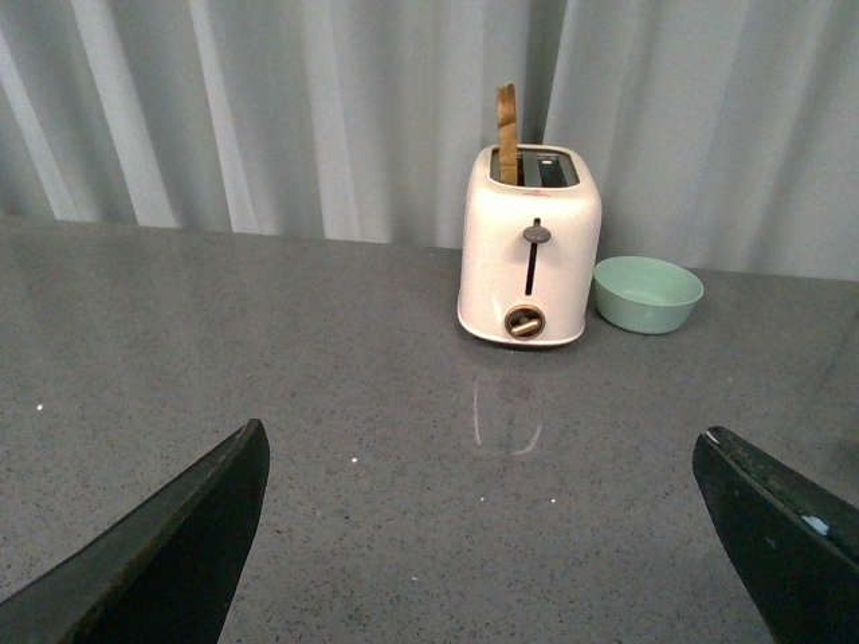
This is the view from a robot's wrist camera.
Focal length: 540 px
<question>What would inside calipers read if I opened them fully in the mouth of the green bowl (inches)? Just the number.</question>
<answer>4.8</answer>
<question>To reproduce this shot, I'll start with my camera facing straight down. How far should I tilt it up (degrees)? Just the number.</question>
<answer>59</answer>
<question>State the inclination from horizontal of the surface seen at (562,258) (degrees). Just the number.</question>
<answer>89</answer>
